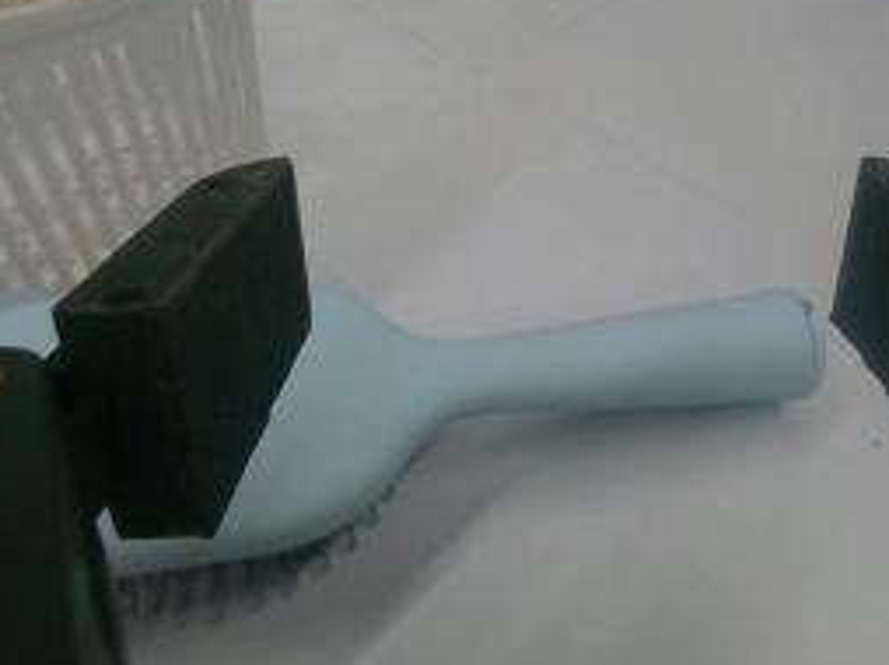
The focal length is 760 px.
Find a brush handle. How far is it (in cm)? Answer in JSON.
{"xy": [729, 351], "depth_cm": 18.7}
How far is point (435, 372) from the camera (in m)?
0.17
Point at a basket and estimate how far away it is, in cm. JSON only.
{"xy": [26, 89], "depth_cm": 15.8}
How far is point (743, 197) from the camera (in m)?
0.28
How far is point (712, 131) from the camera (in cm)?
30.4
